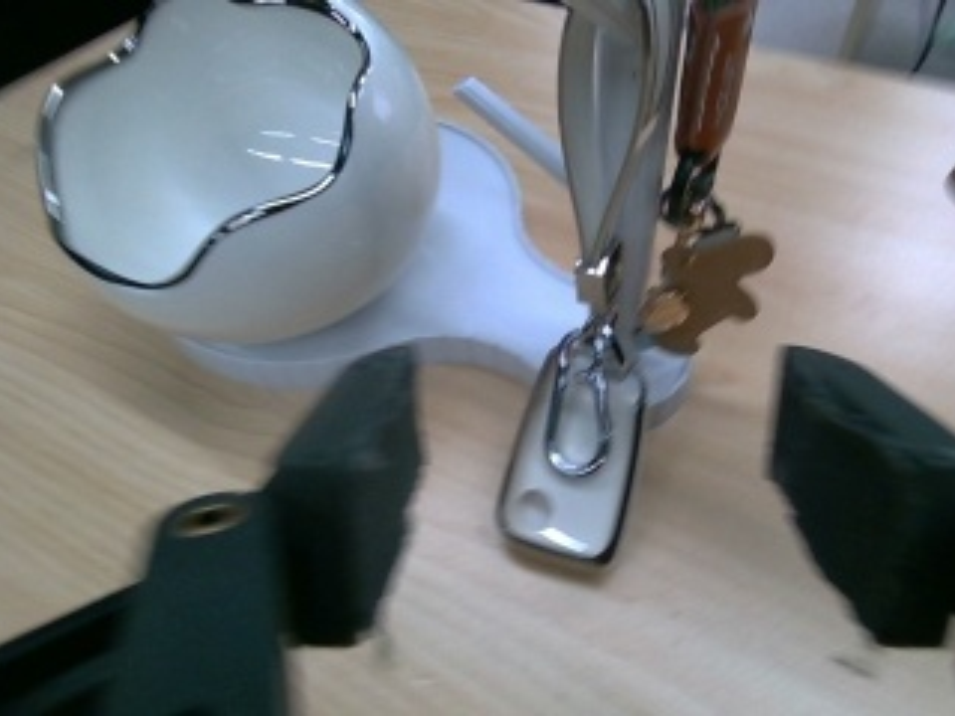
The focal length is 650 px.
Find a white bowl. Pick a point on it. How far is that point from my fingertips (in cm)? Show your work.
Where the fingertips would meet: pixel (596, 395), depth ≈ 11.2 cm
White bowl: pixel (237, 156), depth ≈ 26.8 cm
Forward = object depth - fingertip depth = 26.8 - 11.2 = 15.6 cm
Right of the fingertips ≈ -13.6 cm
Down from the fingertips ≈ -9.0 cm
Distance = √(forward² + right² + down²) = √(15.6² + (-13.6)² + (-9.0)²) = 22.6 cm
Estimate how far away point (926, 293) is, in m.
0.270
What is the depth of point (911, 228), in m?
0.295
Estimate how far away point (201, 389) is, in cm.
25.5
